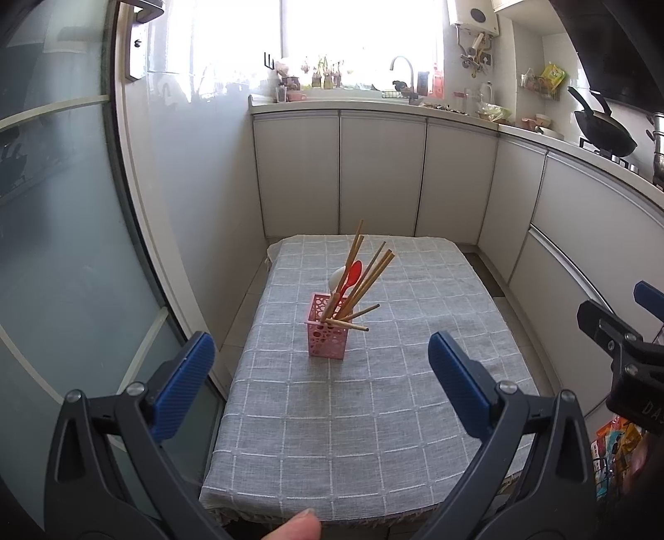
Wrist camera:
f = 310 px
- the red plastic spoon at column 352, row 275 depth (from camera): 16.2 inches
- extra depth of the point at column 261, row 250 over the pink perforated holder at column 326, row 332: 33.3 inches
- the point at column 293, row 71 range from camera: 49.5 inches
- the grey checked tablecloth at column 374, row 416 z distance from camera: 13.5 inches
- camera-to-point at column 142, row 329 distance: 12.5 inches
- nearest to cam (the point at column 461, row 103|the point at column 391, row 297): the point at column 391, row 297
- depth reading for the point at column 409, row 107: 34.8 inches
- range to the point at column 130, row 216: 11.4 inches
